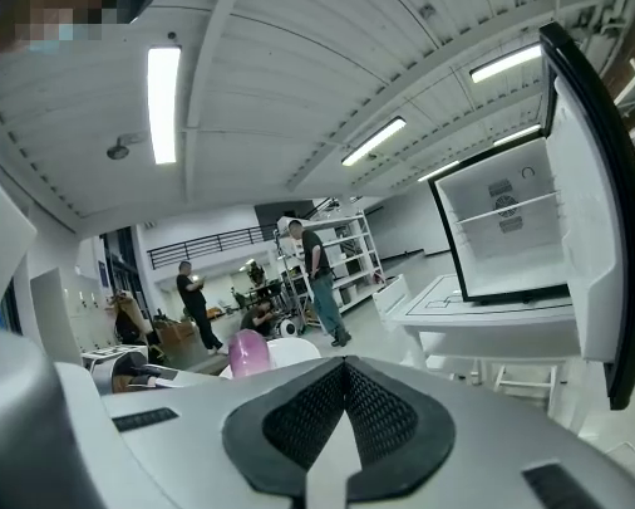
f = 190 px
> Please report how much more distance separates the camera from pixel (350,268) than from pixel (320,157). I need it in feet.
Roughly 8.8 ft.
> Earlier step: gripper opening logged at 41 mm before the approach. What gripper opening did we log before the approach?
The gripper opening was logged at 41 mm.
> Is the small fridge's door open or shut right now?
wide open
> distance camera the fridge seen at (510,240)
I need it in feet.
The fridge seen at (510,240) sits about 1.7 ft away.
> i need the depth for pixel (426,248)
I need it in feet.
Approximately 16.8 ft.
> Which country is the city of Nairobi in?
Kenya
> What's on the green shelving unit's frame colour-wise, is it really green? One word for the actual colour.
White
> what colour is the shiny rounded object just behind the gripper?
pinkish purple
